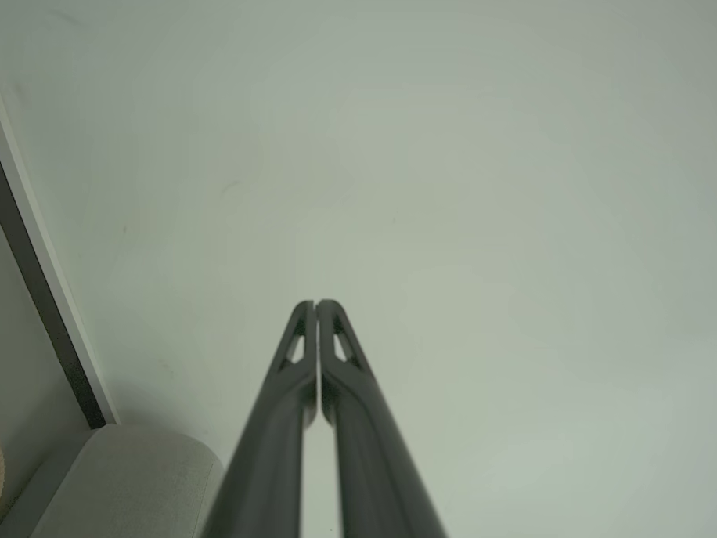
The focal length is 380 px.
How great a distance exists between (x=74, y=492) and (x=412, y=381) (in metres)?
0.610

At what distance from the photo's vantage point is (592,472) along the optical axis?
3.034 feet

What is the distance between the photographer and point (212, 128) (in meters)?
0.501

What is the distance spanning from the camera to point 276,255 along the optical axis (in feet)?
1.979

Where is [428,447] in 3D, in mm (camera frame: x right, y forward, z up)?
(155, 860, -399)

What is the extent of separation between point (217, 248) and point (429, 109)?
369 millimetres

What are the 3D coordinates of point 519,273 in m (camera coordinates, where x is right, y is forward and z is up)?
(0.259, 0.656, -0.008)

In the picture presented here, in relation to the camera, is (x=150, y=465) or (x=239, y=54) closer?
(x=239, y=54)

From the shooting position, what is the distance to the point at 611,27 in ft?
1.620

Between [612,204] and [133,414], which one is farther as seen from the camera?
[133,414]

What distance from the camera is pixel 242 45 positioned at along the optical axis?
45.8cm

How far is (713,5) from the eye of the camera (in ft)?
1.601

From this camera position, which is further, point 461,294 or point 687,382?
point 687,382

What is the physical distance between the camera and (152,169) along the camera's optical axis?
0.518 meters

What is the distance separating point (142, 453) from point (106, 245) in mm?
361

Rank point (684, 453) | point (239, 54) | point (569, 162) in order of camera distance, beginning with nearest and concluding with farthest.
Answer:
point (239, 54)
point (569, 162)
point (684, 453)

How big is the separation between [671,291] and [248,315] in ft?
2.348

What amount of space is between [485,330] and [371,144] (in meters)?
0.392

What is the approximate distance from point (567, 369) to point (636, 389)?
6.27 inches

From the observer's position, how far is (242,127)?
0.504m

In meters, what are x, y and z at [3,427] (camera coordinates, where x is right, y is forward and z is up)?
(-0.581, 0.531, -0.261)

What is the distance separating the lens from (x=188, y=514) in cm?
54.5

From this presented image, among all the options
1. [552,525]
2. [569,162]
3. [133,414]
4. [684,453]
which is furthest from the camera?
[552,525]
